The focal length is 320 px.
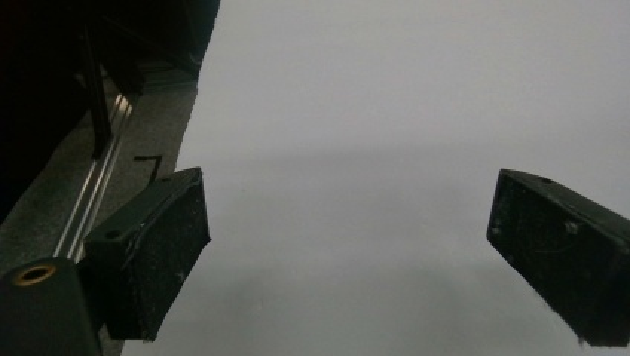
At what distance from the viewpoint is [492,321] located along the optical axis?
0.11m

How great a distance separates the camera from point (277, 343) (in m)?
0.12

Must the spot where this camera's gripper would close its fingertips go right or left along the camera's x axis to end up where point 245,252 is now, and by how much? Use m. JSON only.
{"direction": "left", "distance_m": 0.039}

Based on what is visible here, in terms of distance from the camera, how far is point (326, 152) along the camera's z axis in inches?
6.51

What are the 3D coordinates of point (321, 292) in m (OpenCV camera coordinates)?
(0.003, 0.045, 0.125)

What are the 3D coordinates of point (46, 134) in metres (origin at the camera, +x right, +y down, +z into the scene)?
(-1.005, -0.165, 1.197)

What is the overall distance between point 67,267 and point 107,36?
151.6 centimetres

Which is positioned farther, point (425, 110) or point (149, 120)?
point (149, 120)

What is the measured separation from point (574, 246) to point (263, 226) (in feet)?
0.36

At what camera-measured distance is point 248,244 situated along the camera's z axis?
0.458 feet

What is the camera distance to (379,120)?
0.574ft

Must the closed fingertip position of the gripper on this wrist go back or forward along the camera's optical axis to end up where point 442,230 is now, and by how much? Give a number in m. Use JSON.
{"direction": "forward", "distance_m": 0.022}

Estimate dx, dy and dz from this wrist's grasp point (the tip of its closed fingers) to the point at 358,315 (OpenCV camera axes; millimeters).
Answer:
(7, 43, 6)

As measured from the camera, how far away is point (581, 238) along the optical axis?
0.223ft

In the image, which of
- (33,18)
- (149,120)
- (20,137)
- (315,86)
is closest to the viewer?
(315,86)

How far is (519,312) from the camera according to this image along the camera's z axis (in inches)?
4.52

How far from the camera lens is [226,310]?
4.90 inches

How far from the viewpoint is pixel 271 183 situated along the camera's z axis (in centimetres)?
15.6

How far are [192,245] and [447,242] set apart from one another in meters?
0.10

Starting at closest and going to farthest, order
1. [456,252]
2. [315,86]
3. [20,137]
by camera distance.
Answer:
[456,252]
[315,86]
[20,137]

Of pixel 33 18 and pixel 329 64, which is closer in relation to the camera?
pixel 329 64

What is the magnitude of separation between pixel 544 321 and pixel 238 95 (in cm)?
18.0

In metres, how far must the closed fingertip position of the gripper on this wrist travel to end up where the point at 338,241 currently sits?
0.03

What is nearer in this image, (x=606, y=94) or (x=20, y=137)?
(x=606, y=94)

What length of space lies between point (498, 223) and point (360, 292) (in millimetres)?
57

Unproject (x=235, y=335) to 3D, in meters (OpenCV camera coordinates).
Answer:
(-0.030, 0.058, 0.119)

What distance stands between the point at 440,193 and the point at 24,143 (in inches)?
58.38
